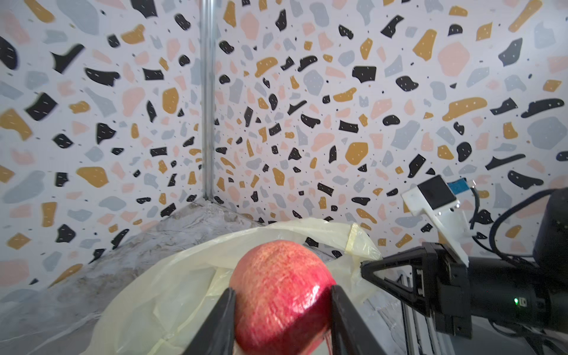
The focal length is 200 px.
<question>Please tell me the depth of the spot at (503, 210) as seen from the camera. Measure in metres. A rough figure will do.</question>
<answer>0.47</answer>
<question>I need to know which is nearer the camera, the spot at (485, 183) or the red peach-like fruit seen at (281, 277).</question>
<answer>red peach-like fruit seen at (281, 277)</answer>
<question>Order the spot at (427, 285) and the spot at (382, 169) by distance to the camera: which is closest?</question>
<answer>spot at (427, 285)</answer>
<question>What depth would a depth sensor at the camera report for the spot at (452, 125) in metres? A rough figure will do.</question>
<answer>0.46</answer>
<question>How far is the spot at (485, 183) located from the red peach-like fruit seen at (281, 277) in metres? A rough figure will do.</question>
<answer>0.62</answer>
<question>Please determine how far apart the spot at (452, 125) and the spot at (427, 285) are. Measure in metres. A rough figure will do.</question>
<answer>0.41</answer>
